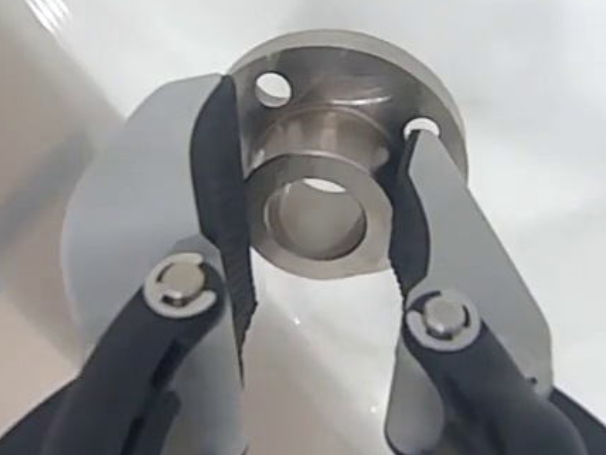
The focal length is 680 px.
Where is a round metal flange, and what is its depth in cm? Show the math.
Position in the image: (330, 108)
Opposite edges: (337, 30), (368, 270)
Apparent span = sqrt((368 - 337)^2 + (270 - 30)^2) = 242 px
Physical span: about 4.8 cm
Depth = focal length * physical span / apparent span = 680 * 4.8 / 242 = 13.5 cm
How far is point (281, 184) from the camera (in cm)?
13.0
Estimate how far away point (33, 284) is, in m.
0.156
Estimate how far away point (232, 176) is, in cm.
12.5
